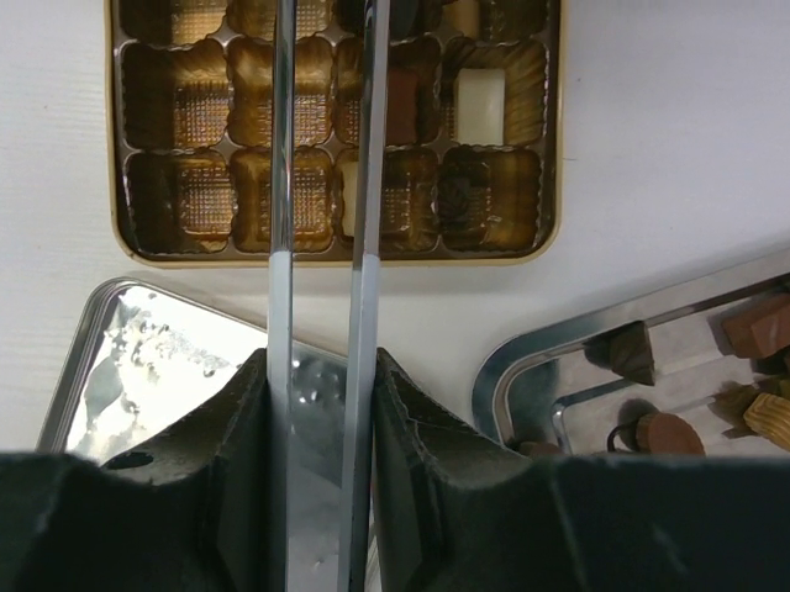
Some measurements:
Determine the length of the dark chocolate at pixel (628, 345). 2.6 cm
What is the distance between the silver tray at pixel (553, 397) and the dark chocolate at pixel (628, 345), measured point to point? 4.5 cm
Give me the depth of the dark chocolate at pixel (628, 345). 25.6 cm
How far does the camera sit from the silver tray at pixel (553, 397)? 27.5 cm
